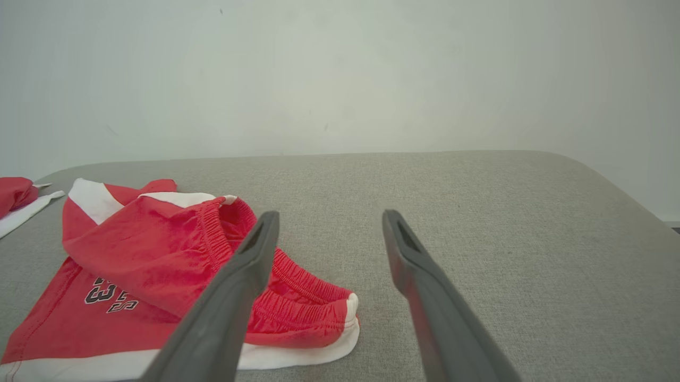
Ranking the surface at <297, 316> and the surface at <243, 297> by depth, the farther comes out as the surface at <297, 316>.
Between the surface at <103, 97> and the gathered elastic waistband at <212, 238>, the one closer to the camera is the gathered elastic waistband at <212, 238>.
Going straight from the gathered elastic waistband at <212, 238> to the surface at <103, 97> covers 65.9 cm.
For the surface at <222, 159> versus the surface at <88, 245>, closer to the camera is the surface at <88, 245>.
